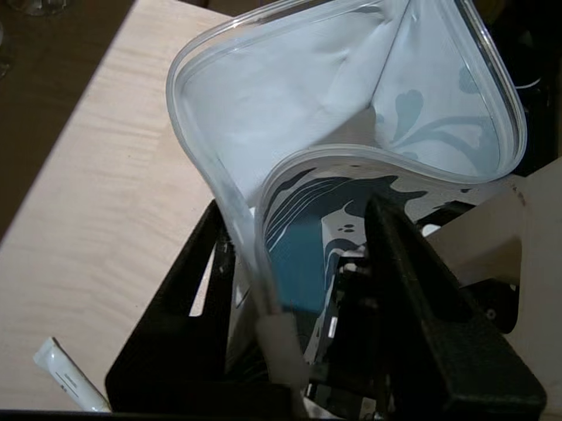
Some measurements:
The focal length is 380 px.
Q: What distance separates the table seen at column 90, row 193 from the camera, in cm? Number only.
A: 29.8
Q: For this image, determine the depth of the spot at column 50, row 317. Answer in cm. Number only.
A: 26.6
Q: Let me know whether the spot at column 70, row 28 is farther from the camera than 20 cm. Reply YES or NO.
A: YES
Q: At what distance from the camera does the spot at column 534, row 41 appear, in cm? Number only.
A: 43.1
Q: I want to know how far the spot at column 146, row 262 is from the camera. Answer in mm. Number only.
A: 286
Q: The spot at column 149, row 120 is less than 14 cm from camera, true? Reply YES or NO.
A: NO
